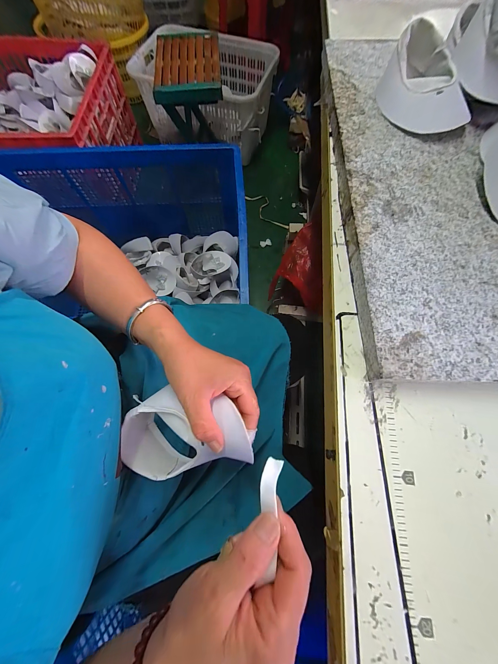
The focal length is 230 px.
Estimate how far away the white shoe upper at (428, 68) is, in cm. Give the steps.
Edges: (422, 16), (422, 134)
Real span ~ 16.3 cm
Apparent span = 134 - 16 = 118 px
Depth = focal length * real span / apparent span = 230 * 16.3 / 118 = 31.8 cm
